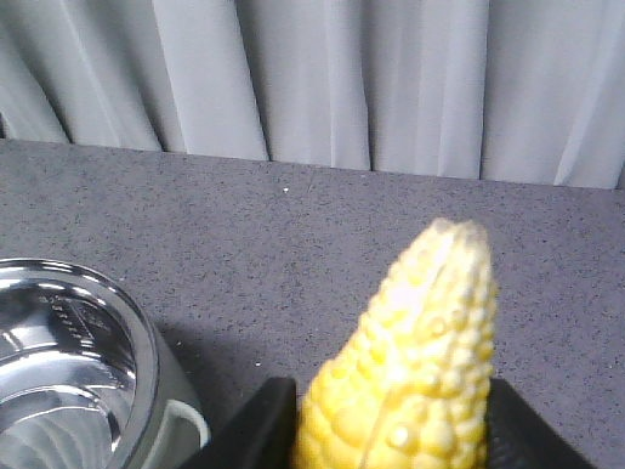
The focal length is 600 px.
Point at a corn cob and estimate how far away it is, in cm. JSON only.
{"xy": [390, 455], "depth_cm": 9.7}
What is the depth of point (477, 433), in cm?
10.4
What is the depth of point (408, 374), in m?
0.102
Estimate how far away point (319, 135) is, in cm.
70.4
